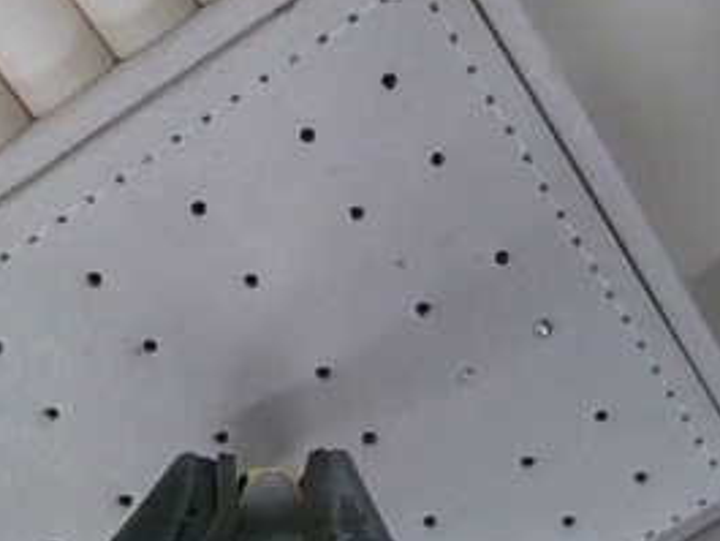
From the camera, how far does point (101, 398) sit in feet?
0.505

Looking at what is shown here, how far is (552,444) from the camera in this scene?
0.540 ft

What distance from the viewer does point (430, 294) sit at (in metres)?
0.155

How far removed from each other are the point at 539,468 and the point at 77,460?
64 mm

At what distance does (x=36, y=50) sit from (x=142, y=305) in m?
0.035

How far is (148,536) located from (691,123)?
0.115 metres

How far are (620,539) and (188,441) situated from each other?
6.5 centimetres

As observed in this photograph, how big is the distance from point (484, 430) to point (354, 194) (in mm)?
39

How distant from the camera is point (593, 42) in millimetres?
178

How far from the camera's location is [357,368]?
0.516ft

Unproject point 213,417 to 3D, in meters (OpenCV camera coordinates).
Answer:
(-0.020, 0.020, 0.157)

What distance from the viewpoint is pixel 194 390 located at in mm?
155

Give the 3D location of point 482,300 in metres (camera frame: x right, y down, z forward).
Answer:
(0.016, 0.004, 0.156)

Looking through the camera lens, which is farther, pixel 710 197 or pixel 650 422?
pixel 710 197

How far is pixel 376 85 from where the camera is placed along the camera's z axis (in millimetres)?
145

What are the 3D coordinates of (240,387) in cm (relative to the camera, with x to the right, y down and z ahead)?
(-1.6, 1.6, 15.6)

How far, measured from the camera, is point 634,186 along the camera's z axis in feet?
0.614

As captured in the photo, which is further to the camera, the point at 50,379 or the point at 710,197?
the point at 710,197

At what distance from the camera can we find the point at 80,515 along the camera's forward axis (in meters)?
0.159

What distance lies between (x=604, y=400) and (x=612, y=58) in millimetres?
53
